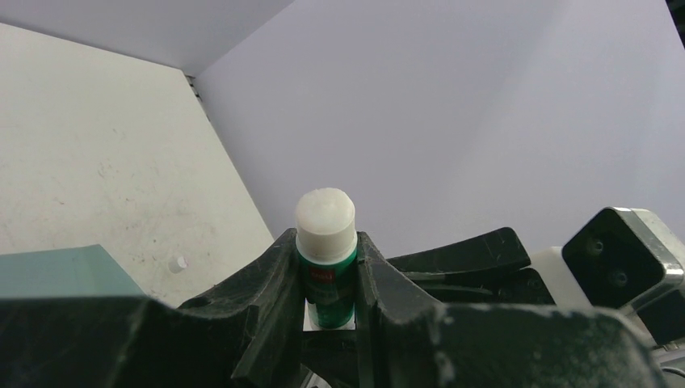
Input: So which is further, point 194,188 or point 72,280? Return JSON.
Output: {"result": "point 194,188"}
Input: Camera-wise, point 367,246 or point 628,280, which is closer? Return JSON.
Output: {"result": "point 367,246"}
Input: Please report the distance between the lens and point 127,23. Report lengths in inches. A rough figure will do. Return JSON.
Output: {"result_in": 24}
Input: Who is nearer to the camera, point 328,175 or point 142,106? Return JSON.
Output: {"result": "point 142,106"}
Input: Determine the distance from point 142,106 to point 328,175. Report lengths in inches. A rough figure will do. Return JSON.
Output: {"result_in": 16}
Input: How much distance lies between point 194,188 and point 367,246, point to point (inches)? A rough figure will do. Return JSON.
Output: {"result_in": 25}
